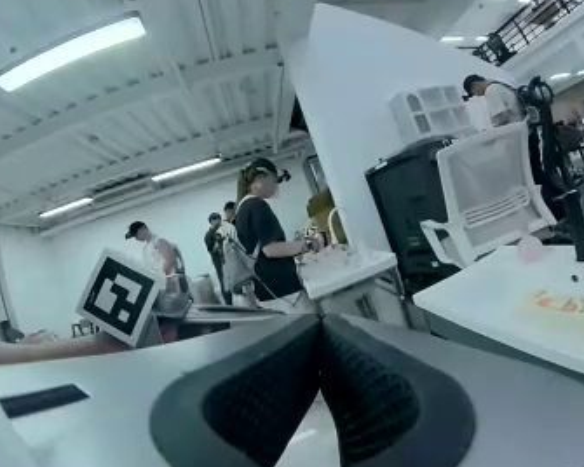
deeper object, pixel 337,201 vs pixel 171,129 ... Pixel 171,129.
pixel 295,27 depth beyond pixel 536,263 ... 1.23 m.
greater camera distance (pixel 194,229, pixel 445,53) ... Pixel 194,229.
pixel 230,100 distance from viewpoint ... 3.15 m.
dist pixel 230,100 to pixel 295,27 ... 1.58 m.
